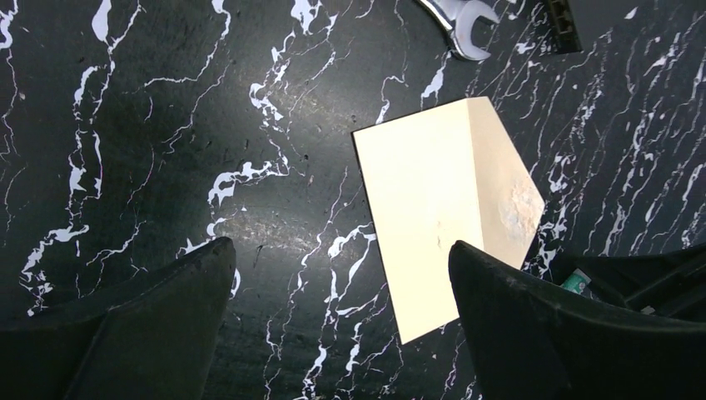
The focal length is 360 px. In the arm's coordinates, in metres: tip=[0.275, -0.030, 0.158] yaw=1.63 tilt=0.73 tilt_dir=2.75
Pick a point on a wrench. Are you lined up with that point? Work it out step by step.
Wrench: at (454, 17)
Where the gripper would land, going straight down: (276, 185)
Error right in the picture ≈ 0.147 m
Error up in the picture ≈ 0.131 m
Picture right, in the arm's axes = (cos(yaw), sin(yaw)) = (cos(1.63), sin(1.63)) = (-0.059, 0.998)
Picture up, in the arm's axes = (-sin(yaw), cos(yaw)) = (-0.998, -0.059)
Move = error right × picture right + error up × picture up = 0.147 × (-0.059, 0.998) + 0.131 × (-0.998, -0.059) = (-0.139, 0.139) m
Goal = tip + move = (0.275, -0.030) + (-0.139, 0.139) = (0.136, 0.109) m
Distance to move = √((-0.139)² + 0.139²) = 0.197 m
Lined up (within 0.02 m)? 0.197 ≥ 0.02, so no
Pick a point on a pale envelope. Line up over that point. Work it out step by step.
Pale envelope: at (449, 185)
Where the gripper would land, going straight down: (276, 185)
Error right in the picture ≈ 0.160 m
Error up in the picture ≈ -0.010 m
Picture right, in the arm's axes = (cos(yaw), sin(yaw)) = (cos(1.63), sin(1.63)) = (-0.059, 0.998)
Picture up, in the arm's axes = (-sin(yaw), cos(yaw)) = (-0.998, -0.059)
Move = error right × picture right + error up × picture up = 0.160 × (-0.059, 0.998) + (-0.010) × (-0.998, -0.059) = (0.001, 0.160) m
Goal = tip + move = (0.275, -0.030) + (0.001, 0.160) = (0.276, 0.130) m
Distance to move = √(0.001² + 0.160²) = 0.160 m
Lined up before the move (within 0.02 m)? 0.160 ≥ 0.02, so no
